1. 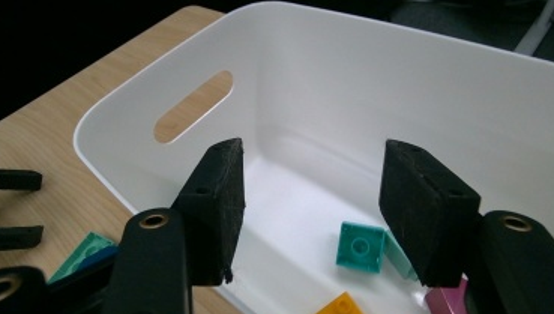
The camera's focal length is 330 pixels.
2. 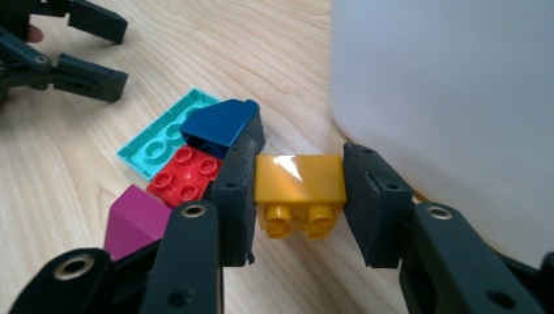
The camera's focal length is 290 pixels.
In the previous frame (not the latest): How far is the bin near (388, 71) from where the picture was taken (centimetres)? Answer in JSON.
{"estimate_cm": 22.7}

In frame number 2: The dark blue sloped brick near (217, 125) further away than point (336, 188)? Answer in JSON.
{"estimate": true}

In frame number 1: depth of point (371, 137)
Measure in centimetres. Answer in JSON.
{"estimate_cm": 28.1}

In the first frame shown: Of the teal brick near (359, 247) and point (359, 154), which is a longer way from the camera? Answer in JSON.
{"estimate": "point (359, 154)"}

